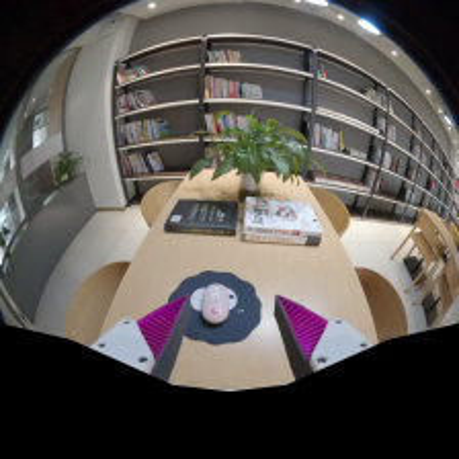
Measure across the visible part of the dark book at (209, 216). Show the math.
Actual span ≈ 23.7 cm
Endpoints: (171, 215), (237, 218)
Span in the image = √((237 − 171)² + (218 − 215)²) = 66 px
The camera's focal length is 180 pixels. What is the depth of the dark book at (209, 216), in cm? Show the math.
Depth = focal length × actual span ÷ span in the image = 180 × 23.7 ÷ 66 = 64.6 cm
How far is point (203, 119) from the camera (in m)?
1.591
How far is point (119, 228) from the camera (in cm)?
186.9
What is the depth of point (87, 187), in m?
1.871
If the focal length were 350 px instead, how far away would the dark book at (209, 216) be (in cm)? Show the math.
Depth = focal length × actual span ÷ span in the image = 350 × 23.7 ÷ 66 = 125.7 cm
